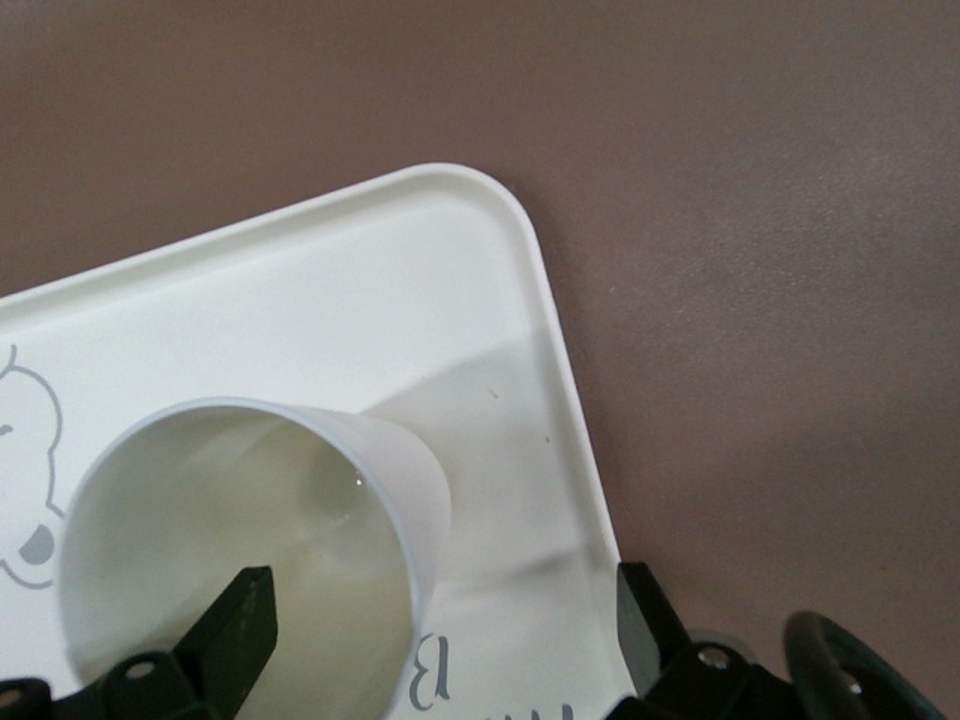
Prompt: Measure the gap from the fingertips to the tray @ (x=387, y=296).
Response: 9.0 cm

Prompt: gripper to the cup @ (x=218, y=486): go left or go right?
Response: left

